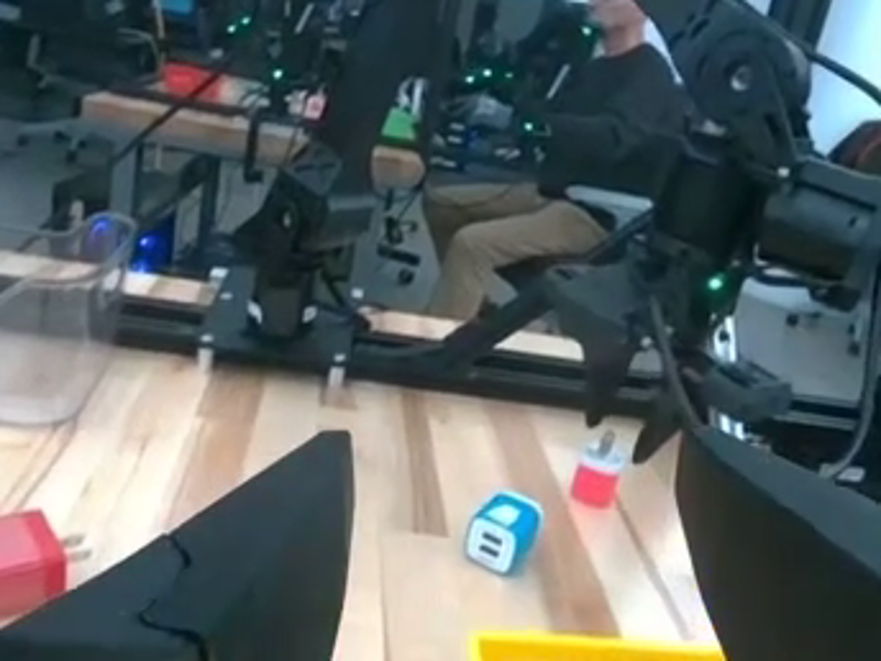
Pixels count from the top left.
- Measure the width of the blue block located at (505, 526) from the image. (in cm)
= 4
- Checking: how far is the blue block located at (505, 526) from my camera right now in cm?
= 49
